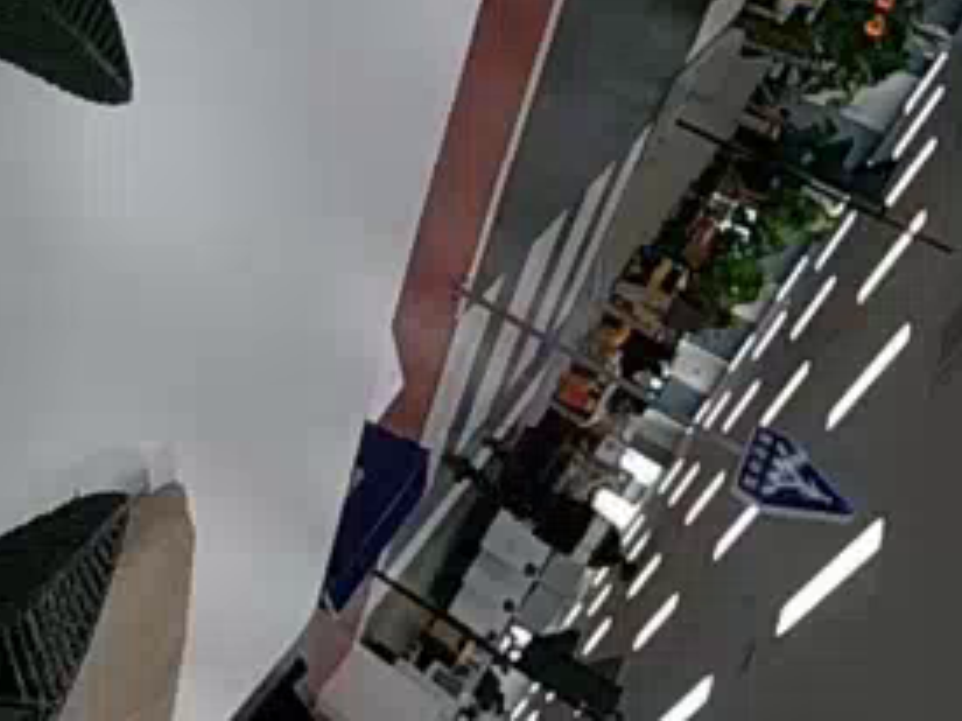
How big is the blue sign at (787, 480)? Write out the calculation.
True size ≈ 49.6 cm
Edges: (742, 458), (852, 512)
Size in pixels = √((852 - 742)² + (512 - 458)²) = 123 px
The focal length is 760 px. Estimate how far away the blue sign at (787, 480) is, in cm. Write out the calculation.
Distance from the camera = focal length × true size / size in pixels = 760 × 49.6 / 123 = 306.5 cm
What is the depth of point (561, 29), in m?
3.324
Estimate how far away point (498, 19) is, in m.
2.739
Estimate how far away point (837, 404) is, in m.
6.718
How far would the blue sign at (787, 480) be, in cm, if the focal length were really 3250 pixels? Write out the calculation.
Distance from the camera = focal length × true size / size in pixels = 3250 × 49.6 / 123 = 1310.6 cm
